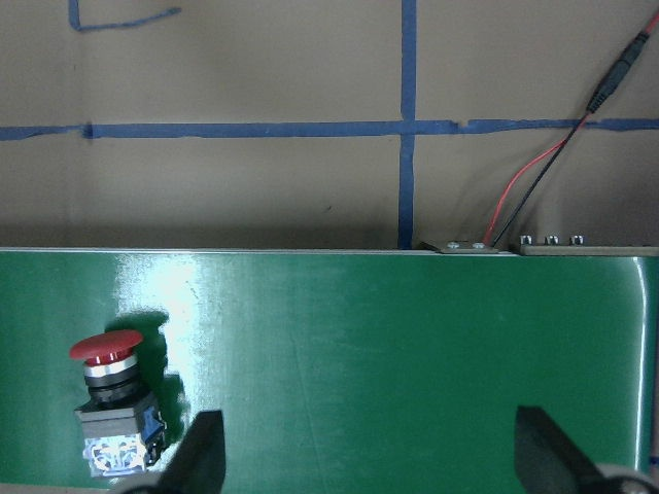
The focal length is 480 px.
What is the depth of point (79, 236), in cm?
36.3
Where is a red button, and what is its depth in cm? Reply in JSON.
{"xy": [104, 349], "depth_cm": 27.6}
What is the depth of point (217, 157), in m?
0.35
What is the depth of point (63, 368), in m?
0.30
